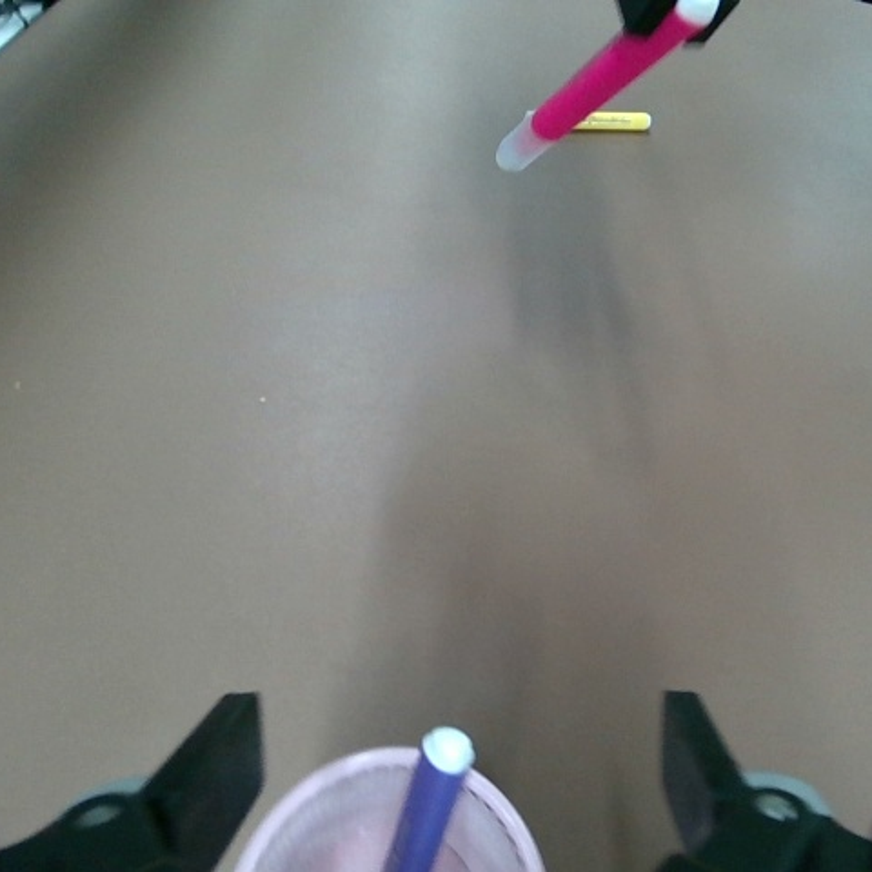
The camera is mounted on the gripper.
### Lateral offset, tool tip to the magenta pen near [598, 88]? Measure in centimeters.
That's 5.1 centimeters to the right.

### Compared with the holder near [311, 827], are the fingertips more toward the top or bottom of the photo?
The fingertips are nearer the top of the photo than the holder near [311, 827].

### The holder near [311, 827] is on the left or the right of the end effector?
That's left.

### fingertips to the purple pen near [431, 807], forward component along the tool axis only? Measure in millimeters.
Looks like 7 millimeters.

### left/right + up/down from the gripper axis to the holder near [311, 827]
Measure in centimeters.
The in-plane displacement from the gripper axis to the holder near [311, 827] amounts to 5.2 centimeters to the left and 6.5 centimeters down.

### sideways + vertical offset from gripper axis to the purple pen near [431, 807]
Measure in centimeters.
Move 0.8 centimeters to the left and 2.9 centimeters down.

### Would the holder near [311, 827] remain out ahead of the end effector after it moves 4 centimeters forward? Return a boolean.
true

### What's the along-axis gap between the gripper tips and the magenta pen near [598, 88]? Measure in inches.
Estimated 6.6 inches.

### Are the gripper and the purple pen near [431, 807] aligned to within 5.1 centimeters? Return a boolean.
true

